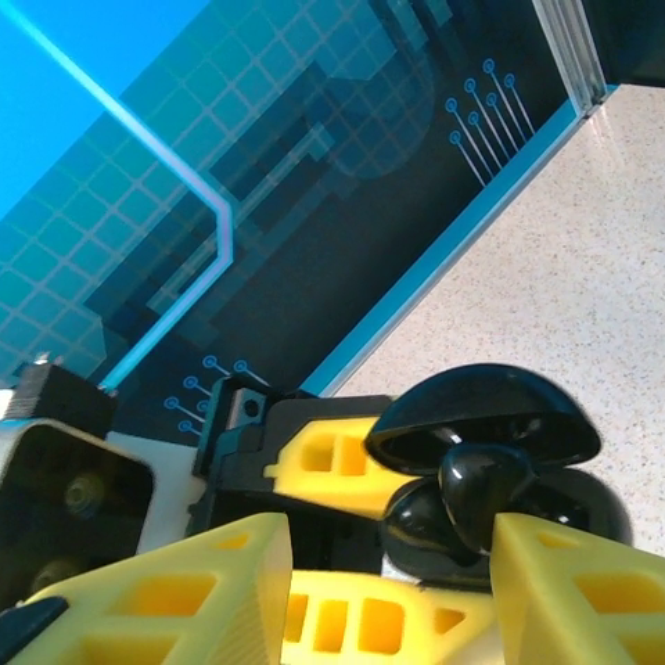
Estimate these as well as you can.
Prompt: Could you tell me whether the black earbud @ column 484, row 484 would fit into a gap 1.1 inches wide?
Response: yes

